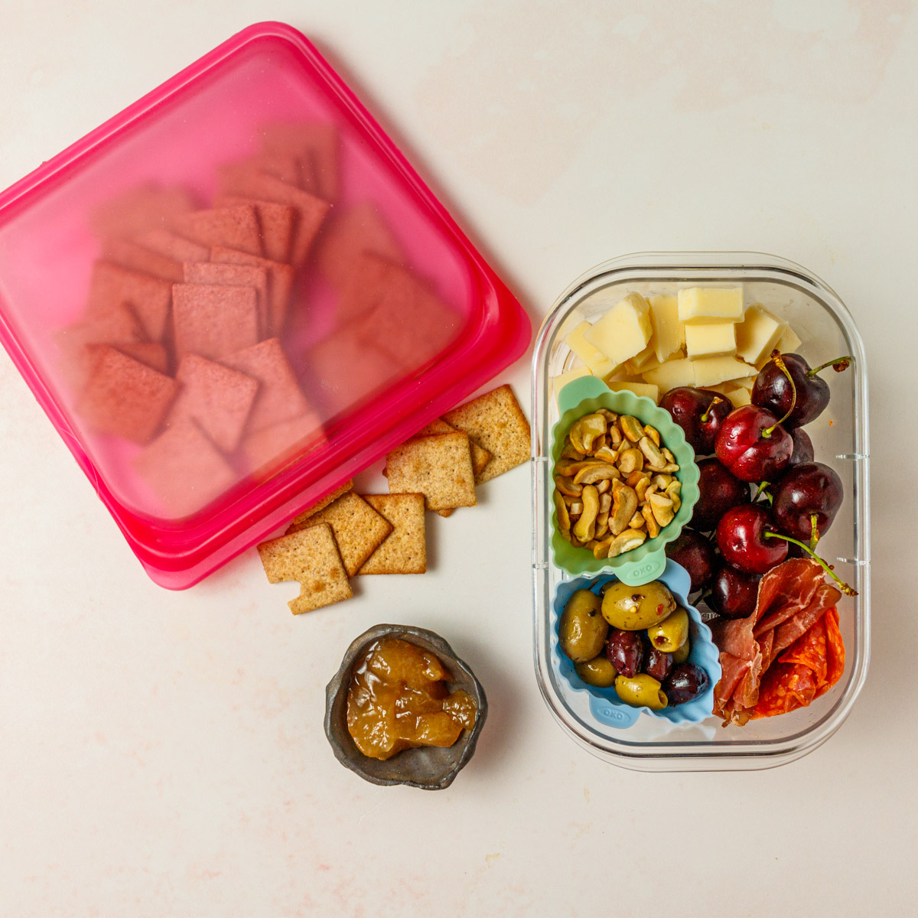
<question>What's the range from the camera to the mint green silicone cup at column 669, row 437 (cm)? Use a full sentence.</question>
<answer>Along the camera's viewing axis, the mint green silicone cup at column 669, row 437 is 38.8 cm out.</answer>
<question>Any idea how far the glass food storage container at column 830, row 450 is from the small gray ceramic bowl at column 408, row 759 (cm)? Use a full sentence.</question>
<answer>The Euclidean distance from the glass food storage container at column 830, row 450 to the small gray ceramic bowl at column 408, row 759 measures 21.8 cm.</answer>
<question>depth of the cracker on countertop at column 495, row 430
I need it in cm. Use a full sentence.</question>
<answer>As far as I can tell, the cracker on countertop at column 495, row 430 is 43.4 cm from the camera.</answer>
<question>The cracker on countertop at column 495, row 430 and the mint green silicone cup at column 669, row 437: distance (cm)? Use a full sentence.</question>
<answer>Going straight from the cracker on countertop at column 495, row 430 to the mint green silicone cup at column 669, row 437 covers 8.0 cm.</answer>
